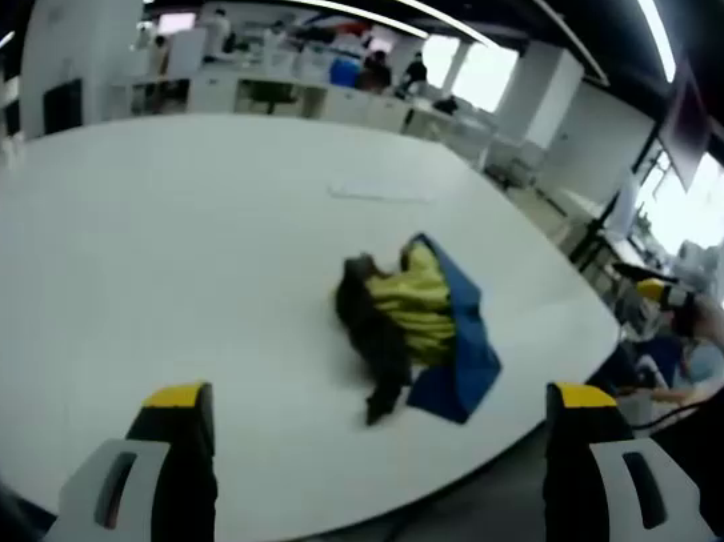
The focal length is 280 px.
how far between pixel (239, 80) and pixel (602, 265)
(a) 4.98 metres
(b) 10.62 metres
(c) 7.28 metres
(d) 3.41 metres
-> d
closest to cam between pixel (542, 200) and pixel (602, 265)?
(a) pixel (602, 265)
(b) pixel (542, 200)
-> a
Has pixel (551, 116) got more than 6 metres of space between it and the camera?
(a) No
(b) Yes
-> a
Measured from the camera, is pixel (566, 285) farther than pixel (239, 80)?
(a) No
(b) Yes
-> a
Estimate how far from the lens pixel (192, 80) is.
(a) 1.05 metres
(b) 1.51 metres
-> b
